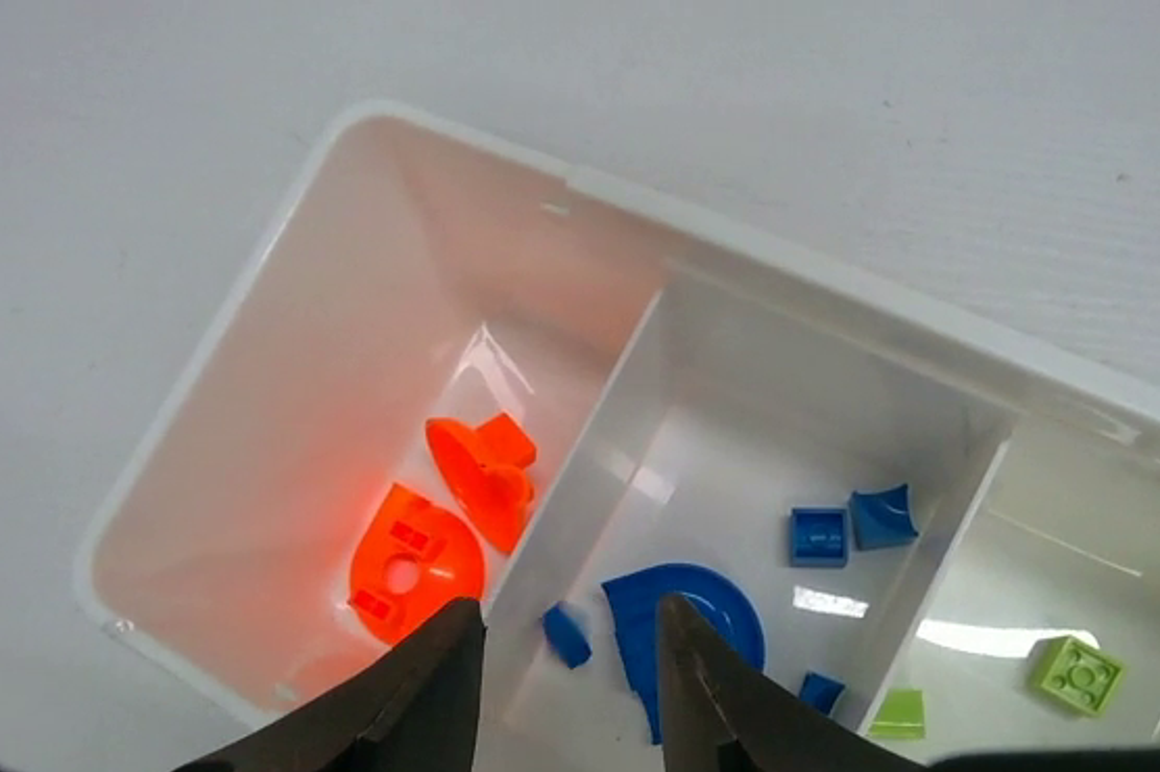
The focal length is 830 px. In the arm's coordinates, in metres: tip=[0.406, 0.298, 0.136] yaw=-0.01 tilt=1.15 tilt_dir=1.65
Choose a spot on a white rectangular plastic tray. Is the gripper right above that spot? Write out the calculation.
White rectangular plastic tray: at (706, 376)
Spot straight below the gripper: (639, 653)
Gap right in the image ≈ 0.022 m
Gap up in the image ≈ 0.079 m
Image right, in the arm's axes = (cos(yaw), sin(yaw)) = (cos(-0.01), sin(-0.01)) = (1.000, -0.010)
Image up, in the arm's axes = (-sin(yaw), cos(yaw)) = (0.010, 1.000)
Move = gap right * image right + gap up * image up = 0.022 * (1.000, -0.010) + 0.079 * (0.010, 1.000) = (0.023, 0.079) m
Target = tip + move = (0.406, 0.298) + (0.023, 0.079) = (0.429, 0.377) m
Length of the move = sqrt(0.023^2 + 0.079^2) = 0.082 m
Lined up (within 0.02 m)? 0.082 >= 0.02, so no
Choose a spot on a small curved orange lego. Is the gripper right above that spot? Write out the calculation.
Small curved orange lego: at (418, 558)
Spot straight below the gripper: (639, 653)
Gap right in the image ≈ -0.070 m
Gap up in the image ≈ 0.032 m
Image right, in the arm's axes = (cos(yaw), sin(yaw)) = (cos(-0.01), sin(-0.01)) = (1.000, -0.010)
Image up, in the arm's axes = (-sin(yaw), cos(yaw)) = (0.010, 1.000)
Move = gap right * image right + gap up * image up = -0.070 * (1.000, -0.010) + 0.032 * (0.010, 1.000) = (-0.070, 0.033) m
Target = tip + move = (0.406, 0.298) + (-0.070, 0.033) = (0.336, 0.331) m
Length of the move = sqrt((-0.070)^2 + 0.033^2) = 0.077 m
Lined up (within 0.02 m)? 0.077 >= 0.02, so no
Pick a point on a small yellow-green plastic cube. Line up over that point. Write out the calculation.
Small yellow-green plastic cube: at (1077, 677)
Spot straight below the gripper: (639, 653)
Gap right in the image ≈ 0.114 m
Gap up in the image ≈ -0.008 m
Image right, in the arm's axes = (cos(yaw), sin(yaw)) = (cos(-0.01), sin(-0.01)) = (1.000, -0.010)
Image up, in the arm's axes = (-sin(yaw), cos(yaw)) = (0.010, 1.000)
Move = gap right * image right + gap up * image up = 0.114 * (1.000, -0.010) + (-0.008) * (0.010, 1.000) = (0.114, -0.009) m
Target = tip + move = (0.406, 0.298) + (0.114, -0.009) = (0.520, 0.289) m
Length of the move = sqrt(0.114^2 + (-0.009)^2) = 0.114 m
Lined up already (within 0.02 m)? 0.114 >= 0.02, so no
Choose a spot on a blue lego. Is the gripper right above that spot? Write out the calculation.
Blue lego: at (881, 516)
Spot straight below the gripper: (639, 653)
Gap right in the image ≈ 0.069 m
Gap up in the image ≈ 0.038 m
Image right, in the arm's axes = (cos(yaw), sin(yaw)) = (cos(-0.01), sin(-0.01)) = (1.000, -0.010)
Image up, in the arm's axes = (-sin(yaw), cos(yaw)) = (0.010, 1.000)
Move = gap right * image right + gap up * image up = 0.069 * (1.000, -0.010) + 0.038 * (0.010, 1.000) = (0.069, 0.037) m
Target = tip + move = (0.406, 0.298) + (0.069, 0.037) = (0.475, 0.335) m
Length of the move = sqrt(0.069^2 + 0.037^2) = 0.078 m
Lined up (within 0.02 m)? 0.078 >= 0.02, so no
